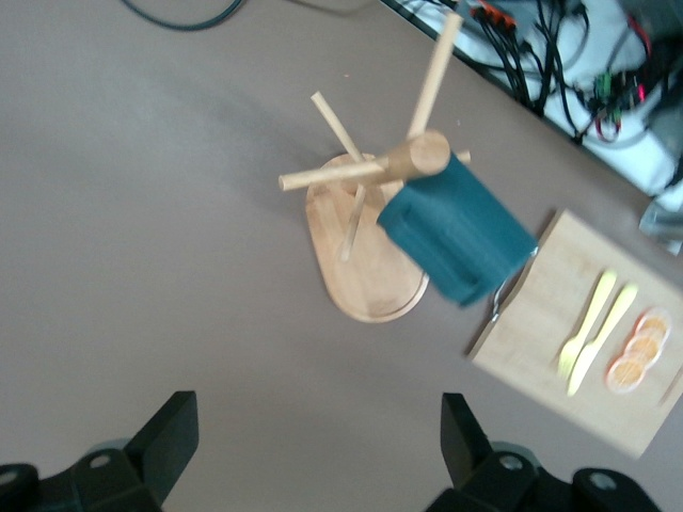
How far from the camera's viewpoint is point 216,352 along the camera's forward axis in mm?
522

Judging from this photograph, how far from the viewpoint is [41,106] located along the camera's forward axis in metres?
0.458

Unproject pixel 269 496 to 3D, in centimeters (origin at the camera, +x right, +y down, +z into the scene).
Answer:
(-10.2, 31.9, 55.6)

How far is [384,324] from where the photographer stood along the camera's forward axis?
21.74 inches

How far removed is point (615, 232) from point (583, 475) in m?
0.592

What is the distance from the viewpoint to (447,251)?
0.941 ft

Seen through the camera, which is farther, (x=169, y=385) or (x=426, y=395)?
(x=426, y=395)

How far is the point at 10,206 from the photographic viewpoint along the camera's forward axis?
46.5 centimetres

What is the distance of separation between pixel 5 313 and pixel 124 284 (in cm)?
13.5

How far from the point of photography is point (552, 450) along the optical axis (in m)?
0.617

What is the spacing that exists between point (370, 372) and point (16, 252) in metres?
0.451

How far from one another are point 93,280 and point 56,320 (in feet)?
0.215

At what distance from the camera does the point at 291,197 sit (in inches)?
20.23

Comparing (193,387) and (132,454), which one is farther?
(193,387)

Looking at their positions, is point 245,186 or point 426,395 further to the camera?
point 426,395

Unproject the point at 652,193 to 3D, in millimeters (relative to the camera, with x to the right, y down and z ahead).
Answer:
(444, -97, 591)

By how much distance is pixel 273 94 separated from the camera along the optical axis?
495 mm
